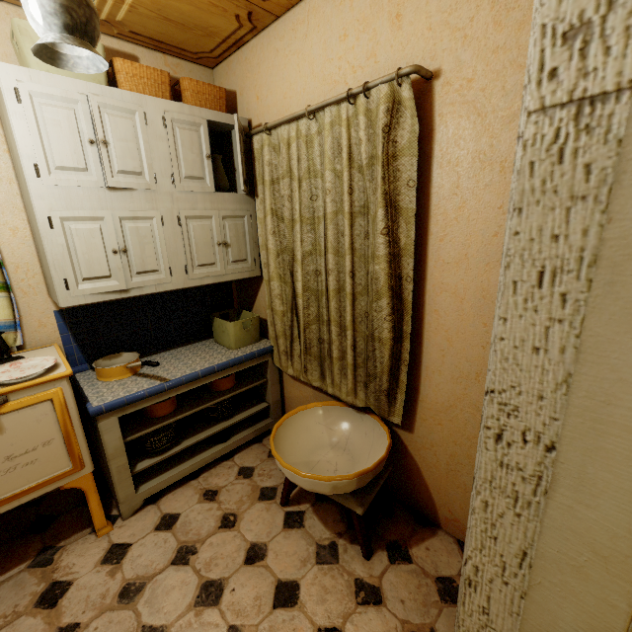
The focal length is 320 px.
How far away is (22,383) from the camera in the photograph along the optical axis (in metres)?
1.51

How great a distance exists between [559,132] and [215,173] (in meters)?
2.23

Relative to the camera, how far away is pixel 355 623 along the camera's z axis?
1.43 meters

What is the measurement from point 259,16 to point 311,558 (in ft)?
10.2

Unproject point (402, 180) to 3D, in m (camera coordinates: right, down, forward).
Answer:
(0.39, -0.62, 1.43)

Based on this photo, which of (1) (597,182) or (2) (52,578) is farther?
(2) (52,578)

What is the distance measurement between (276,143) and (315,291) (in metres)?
0.98

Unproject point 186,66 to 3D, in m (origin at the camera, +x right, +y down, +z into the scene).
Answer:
(-0.96, -1.84, 2.33)

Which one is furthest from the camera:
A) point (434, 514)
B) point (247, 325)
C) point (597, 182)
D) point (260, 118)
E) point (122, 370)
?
point (247, 325)

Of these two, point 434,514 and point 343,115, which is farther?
point 434,514

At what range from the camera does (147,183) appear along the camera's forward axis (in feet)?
6.10

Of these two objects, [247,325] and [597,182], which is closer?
[597,182]

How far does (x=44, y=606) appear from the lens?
5.04 ft

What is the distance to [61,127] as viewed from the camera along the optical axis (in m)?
1.56

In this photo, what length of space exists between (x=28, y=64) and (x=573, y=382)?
247cm

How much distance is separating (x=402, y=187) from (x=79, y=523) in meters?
2.70

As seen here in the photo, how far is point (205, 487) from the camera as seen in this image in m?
2.21

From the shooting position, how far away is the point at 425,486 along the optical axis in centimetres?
188

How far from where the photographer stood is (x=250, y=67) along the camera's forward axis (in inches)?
85.0

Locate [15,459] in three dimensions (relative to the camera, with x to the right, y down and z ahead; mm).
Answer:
(-1465, 700, 1539)

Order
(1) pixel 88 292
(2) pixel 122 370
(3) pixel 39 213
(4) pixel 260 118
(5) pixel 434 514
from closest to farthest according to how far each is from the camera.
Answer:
1. (3) pixel 39 213
2. (1) pixel 88 292
3. (5) pixel 434 514
4. (2) pixel 122 370
5. (4) pixel 260 118

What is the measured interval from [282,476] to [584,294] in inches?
88.0

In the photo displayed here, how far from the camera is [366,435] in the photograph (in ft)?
6.53
